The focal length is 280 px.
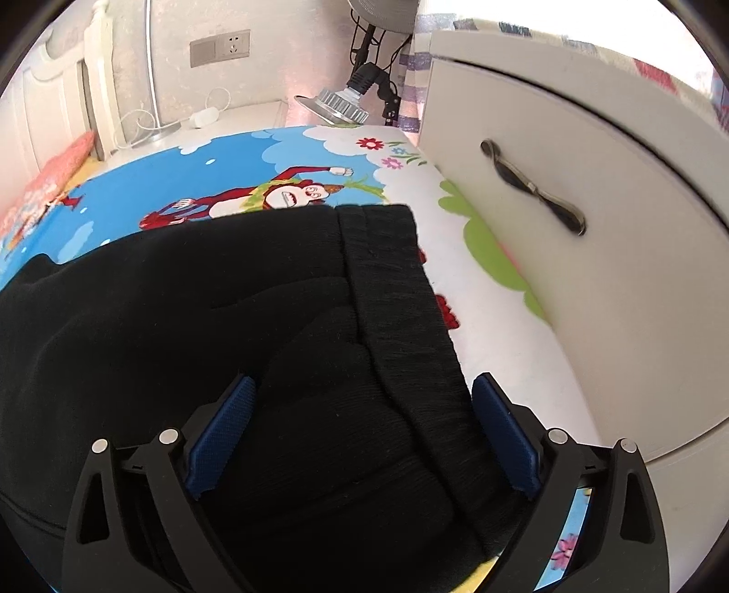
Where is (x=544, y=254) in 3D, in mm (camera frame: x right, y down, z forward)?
(129, -36, 172)

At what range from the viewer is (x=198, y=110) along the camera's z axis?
57.0 centimetres

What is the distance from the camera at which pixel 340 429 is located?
8.6 centimetres

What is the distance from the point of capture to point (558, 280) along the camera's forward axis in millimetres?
162

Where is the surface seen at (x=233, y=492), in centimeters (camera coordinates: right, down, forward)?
(-4.3, 6.1, 6.8)

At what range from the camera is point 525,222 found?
0.615 ft

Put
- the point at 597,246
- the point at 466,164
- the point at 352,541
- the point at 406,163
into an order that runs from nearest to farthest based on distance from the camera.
the point at 352,541 < the point at 597,246 < the point at 466,164 < the point at 406,163

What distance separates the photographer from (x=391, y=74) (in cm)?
45.0

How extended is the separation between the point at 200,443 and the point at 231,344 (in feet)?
0.163

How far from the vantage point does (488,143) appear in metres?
0.200

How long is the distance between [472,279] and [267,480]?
0.564 ft

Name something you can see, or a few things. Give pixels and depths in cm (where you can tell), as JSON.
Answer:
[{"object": "grey wall socket plate", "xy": [220, 47]}, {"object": "dark metal handle", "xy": [567, 214], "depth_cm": 14.0}, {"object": "bright blue cartoon play mat", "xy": [137, 183]}, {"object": "pink patterned cushion", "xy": [55, 174]}]

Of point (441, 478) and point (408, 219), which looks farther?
point (408, 219)

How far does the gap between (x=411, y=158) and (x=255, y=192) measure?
7.37 inches

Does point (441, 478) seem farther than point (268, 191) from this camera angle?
No

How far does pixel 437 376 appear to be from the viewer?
10.6cm

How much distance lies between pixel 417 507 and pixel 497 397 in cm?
4.5

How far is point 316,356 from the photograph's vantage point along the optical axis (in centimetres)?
10.3
